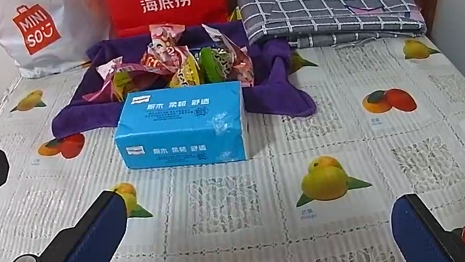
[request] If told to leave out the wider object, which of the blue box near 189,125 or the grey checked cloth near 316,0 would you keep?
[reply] the blue box
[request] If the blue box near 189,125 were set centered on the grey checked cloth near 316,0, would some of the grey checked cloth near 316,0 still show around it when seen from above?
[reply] yes
